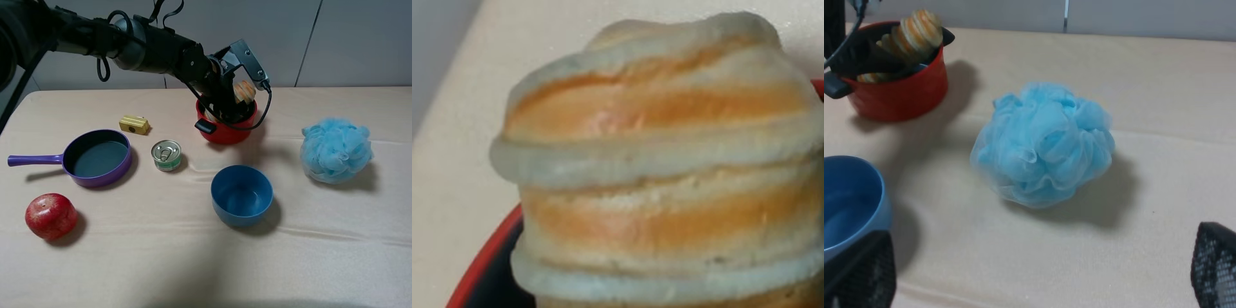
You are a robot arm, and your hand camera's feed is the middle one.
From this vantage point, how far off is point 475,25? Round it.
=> 32 centimetres
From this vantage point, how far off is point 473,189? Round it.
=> 29 centimetres
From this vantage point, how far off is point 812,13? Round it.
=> 25 centimetres
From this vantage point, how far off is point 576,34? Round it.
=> 29 centimetres
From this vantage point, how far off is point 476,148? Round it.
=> 29 centimetres
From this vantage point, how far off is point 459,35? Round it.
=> 32 centimetres
